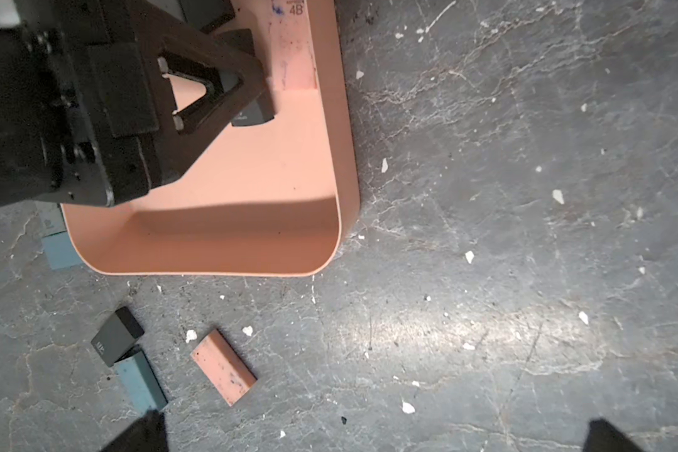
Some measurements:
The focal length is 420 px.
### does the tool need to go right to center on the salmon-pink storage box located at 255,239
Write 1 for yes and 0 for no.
0

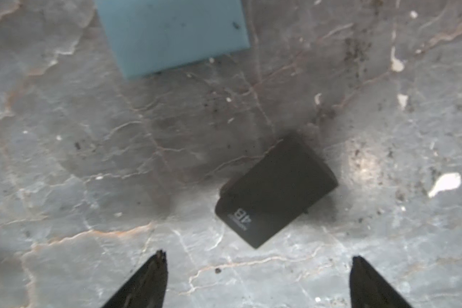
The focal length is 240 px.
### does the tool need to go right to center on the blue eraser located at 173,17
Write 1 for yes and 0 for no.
0

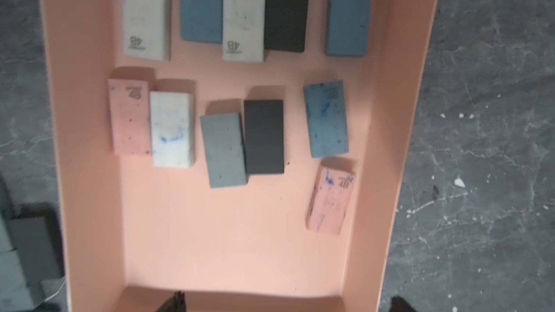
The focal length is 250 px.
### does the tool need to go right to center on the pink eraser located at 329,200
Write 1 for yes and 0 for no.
1

